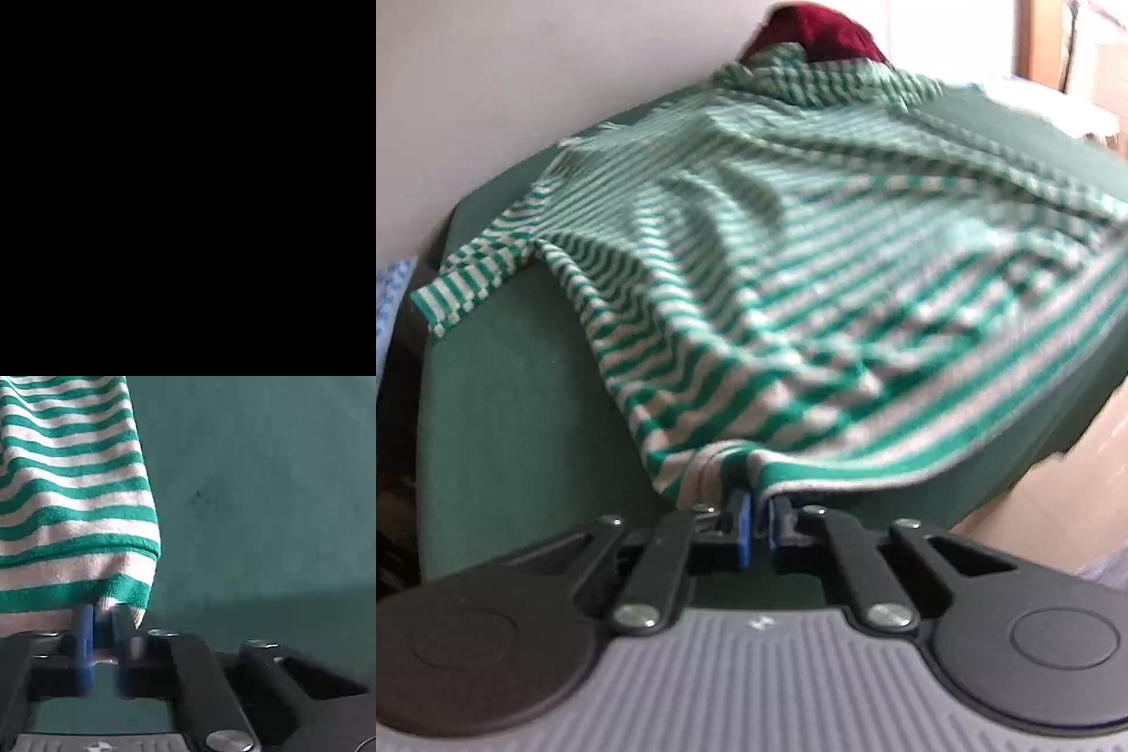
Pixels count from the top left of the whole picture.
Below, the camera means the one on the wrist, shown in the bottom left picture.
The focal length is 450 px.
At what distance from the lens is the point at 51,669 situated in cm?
9.0

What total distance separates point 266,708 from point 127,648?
3.8cm

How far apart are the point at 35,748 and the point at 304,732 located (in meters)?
0.040

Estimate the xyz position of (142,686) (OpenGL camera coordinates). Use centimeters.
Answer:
(-1.0, -2.8, -9.9)

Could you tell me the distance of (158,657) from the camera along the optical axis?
0.102m

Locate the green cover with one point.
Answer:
(280, 441)

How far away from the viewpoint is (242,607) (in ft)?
0.640

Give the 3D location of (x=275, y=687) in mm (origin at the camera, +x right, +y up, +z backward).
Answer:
(16, -22, -78)

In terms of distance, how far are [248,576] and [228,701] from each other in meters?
0.134

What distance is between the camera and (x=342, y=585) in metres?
0.205

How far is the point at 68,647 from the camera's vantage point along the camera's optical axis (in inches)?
3.98

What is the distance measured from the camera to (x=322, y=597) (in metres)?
0.200

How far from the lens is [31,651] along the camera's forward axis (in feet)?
0.294

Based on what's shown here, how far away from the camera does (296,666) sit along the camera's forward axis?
0.089 metres
